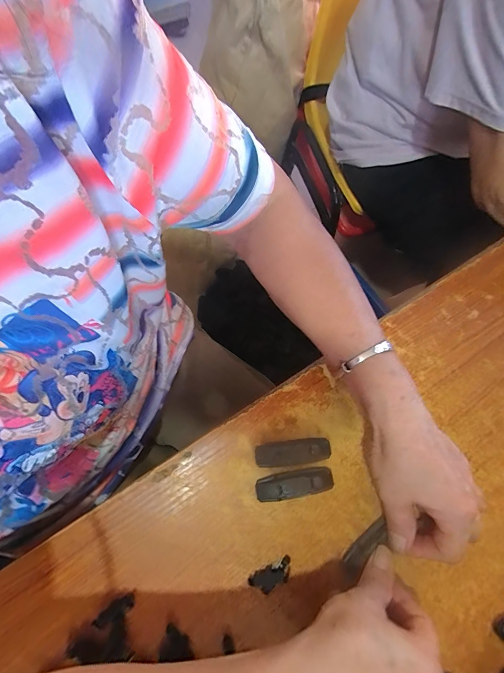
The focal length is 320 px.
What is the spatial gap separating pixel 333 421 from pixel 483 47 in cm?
43.2

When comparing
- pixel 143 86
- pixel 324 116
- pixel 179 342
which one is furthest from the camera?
pixel 324 116

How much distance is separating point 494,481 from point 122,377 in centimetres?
38.3

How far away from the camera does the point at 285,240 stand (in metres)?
0.278

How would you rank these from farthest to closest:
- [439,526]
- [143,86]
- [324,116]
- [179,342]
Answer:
1. [324,116]
2. [179,342]
3. [439,526]
4. [143,86]

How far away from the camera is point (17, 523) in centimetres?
25.3

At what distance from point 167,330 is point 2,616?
30.2 cm

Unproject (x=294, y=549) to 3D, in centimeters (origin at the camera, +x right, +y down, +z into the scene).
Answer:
(3.9, 19.5, 29.3)

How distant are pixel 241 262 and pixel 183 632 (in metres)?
0.840

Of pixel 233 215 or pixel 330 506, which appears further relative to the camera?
pixel 330 506

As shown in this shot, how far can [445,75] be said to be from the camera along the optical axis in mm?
395

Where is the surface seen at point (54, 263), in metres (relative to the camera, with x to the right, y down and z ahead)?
(-0.126, -0.046, 0.203)

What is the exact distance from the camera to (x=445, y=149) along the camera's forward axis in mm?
506

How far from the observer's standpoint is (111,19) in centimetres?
15.5

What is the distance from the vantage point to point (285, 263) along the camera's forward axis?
0.281 m

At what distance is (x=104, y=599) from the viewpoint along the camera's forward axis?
0.908 ft

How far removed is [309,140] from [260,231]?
572 mm

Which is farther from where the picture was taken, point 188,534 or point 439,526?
point 188,534

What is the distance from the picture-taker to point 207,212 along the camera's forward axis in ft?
0.829

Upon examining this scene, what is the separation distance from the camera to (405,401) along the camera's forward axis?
249 millimetres

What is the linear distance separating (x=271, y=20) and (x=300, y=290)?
57.3 cm

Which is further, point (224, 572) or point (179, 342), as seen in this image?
point (179, 342)

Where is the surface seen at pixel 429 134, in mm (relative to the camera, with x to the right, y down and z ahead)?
(273, -311, 492)
